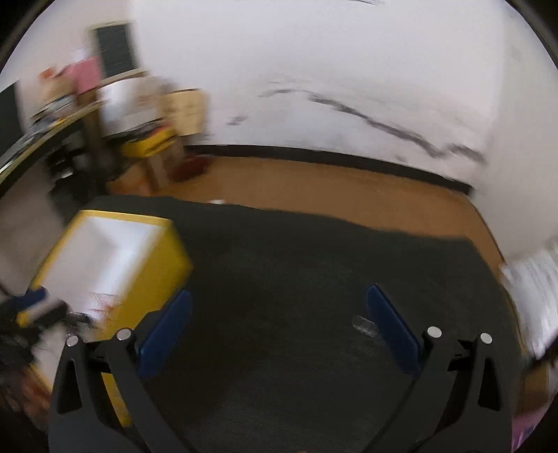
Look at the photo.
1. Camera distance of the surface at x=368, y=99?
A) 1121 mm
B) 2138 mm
A)
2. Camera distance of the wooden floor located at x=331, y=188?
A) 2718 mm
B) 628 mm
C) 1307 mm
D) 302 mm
C)
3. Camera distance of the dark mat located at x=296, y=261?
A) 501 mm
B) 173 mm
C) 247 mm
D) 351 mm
D)
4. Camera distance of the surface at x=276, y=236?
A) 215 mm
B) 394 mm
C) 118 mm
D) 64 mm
B)
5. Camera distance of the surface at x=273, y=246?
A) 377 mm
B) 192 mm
A)
